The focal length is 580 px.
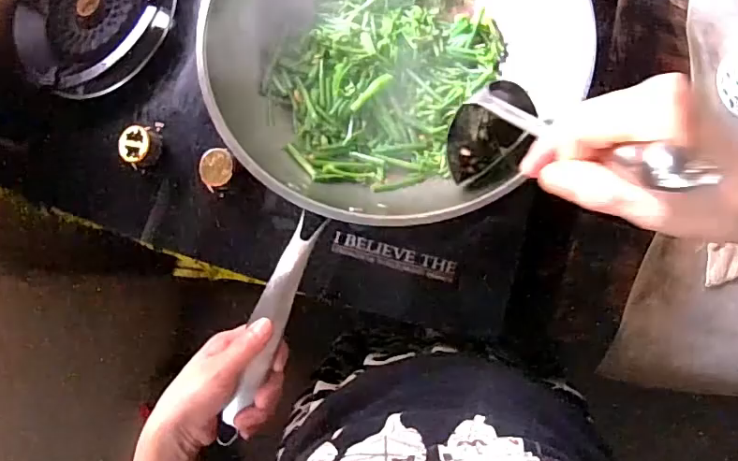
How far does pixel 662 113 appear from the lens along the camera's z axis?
222 mm

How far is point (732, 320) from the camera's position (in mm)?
523

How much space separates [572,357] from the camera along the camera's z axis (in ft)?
1.87

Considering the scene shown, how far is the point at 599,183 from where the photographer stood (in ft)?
0.81

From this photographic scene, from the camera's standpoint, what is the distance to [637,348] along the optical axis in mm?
538
